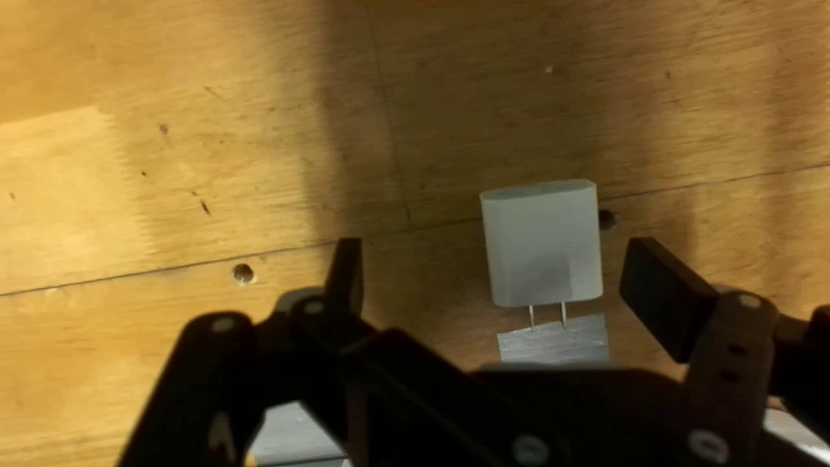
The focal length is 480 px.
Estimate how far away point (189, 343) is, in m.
0.098
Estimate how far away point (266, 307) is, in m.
0.221
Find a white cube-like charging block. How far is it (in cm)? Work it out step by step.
Pixel: (540, 216)
Edges: (487, 250), (599, 237)
Apparent span = √((599 - 487)² + (250 - 237)²) = 113 px
True span ≈ 3.8 cm
Depth = focal length × true span / apparent span = 480 × 3.8 / 113 = 16.1 cm
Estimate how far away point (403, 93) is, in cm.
19.2
